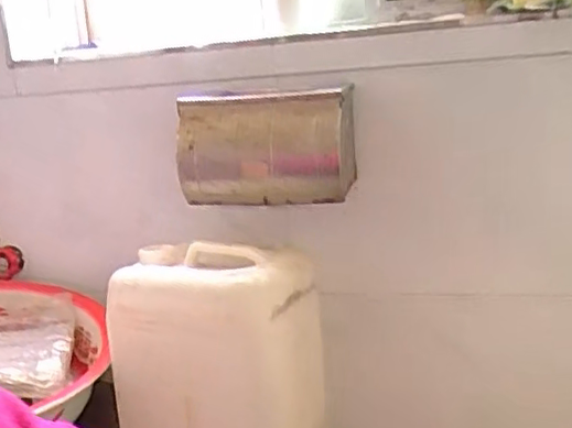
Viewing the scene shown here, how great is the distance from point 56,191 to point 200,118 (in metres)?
0.395

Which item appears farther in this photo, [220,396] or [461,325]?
[461,325]

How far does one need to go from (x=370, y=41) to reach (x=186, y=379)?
0.473m

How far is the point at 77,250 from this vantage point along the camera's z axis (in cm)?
115.4

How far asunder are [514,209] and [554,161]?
5.15 inches

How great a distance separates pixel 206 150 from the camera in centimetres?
84.4

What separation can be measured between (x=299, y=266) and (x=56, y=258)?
547 millimetres

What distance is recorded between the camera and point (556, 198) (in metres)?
1.040

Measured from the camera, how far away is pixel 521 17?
825 mm

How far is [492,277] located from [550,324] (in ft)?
0.338

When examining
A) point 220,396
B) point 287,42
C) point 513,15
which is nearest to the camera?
point 220,396

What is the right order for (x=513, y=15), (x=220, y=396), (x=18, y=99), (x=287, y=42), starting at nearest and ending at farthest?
(x=220, y=396) → (x=513, y=15) → (x=287, y=42) → (x=18, y=99)

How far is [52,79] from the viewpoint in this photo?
103.9 centimetres

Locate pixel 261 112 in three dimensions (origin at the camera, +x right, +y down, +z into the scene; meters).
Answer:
(-0.029, -0.122, 0.823)

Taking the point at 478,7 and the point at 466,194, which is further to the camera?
the point at 466,194

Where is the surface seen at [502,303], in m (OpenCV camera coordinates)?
(0.299, 0.124, 0.942)

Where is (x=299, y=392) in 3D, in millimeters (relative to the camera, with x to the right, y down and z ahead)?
(15, 197, 739)

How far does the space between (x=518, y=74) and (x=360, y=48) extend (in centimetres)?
20.5

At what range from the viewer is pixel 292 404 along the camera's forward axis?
739 millimetres

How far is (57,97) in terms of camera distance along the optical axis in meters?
1.040

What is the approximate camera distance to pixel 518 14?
0.822 meters

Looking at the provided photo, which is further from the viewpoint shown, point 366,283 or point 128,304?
point 366,283

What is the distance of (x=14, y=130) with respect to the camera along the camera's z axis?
3.503ft
